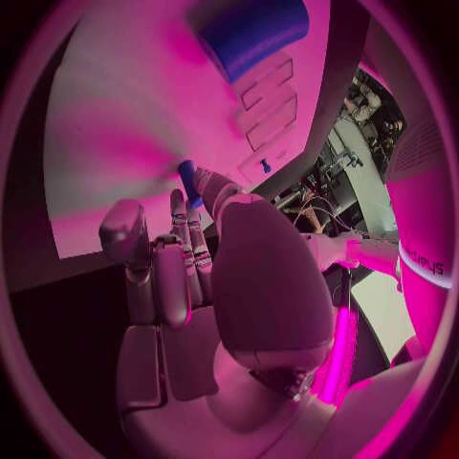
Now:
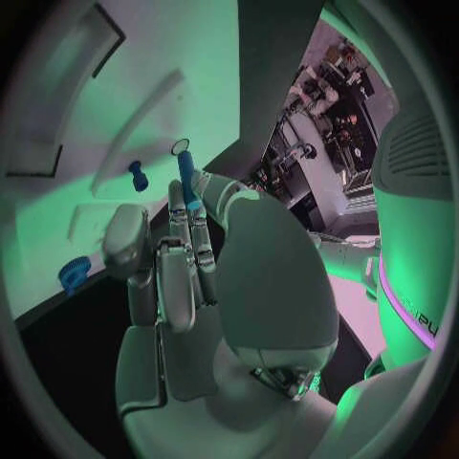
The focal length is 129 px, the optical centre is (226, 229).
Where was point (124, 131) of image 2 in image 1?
[268, 142]
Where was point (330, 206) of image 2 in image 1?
[376, 219]
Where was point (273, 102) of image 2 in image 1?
[325, 128]
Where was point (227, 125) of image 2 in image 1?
[300, 144]
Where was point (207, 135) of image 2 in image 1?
[290, 149]
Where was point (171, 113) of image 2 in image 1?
[284, 138]
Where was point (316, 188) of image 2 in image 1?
[363, 199]
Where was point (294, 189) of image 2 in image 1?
[339, 198]
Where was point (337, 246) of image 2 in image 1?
[373, 242]
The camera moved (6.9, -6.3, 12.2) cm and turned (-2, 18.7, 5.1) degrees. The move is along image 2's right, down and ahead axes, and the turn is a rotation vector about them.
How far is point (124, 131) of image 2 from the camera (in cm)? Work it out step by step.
Same point in image 1: (268, 142)
Lens distortion: too large to triangulate
Depth: about 6.4 cm
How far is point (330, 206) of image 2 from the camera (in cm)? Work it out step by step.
Same point in image 1: (376, 219)
Lens distortion: too large to triangulate
Depth: about 248.8 cm
